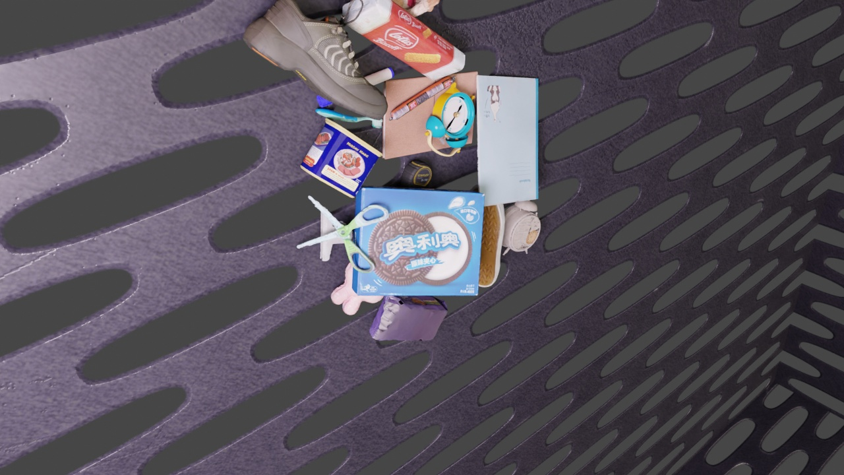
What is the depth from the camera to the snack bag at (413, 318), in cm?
125.0
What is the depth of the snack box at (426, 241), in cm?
111.9
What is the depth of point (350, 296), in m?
1.14
